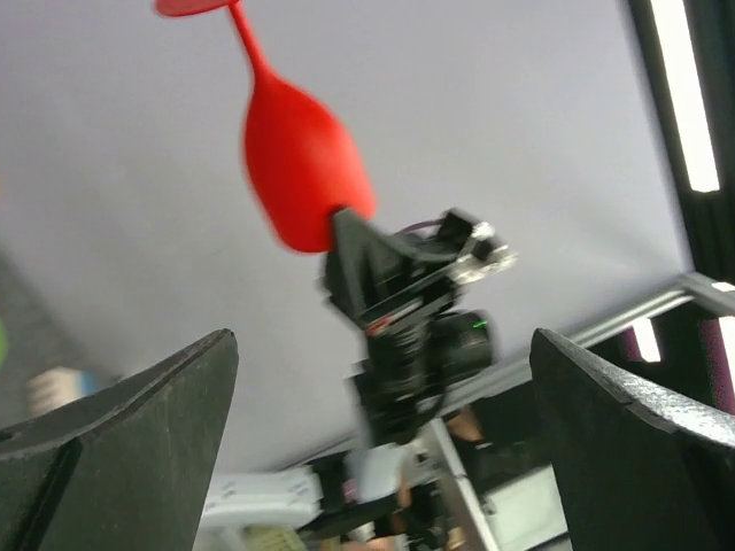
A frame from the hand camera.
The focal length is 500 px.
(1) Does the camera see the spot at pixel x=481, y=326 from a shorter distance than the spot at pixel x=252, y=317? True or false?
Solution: true
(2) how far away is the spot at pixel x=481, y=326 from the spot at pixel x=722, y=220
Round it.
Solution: 100 inches
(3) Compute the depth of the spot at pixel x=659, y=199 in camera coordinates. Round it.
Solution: 31 inches
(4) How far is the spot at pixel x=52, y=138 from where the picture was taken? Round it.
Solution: 27 inches
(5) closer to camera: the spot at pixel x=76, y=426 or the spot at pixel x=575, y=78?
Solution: the spot at pixel x=76, y=426
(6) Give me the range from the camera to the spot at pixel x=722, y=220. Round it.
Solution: 93 inches
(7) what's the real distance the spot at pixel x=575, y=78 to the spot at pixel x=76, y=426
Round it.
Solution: 31 inches
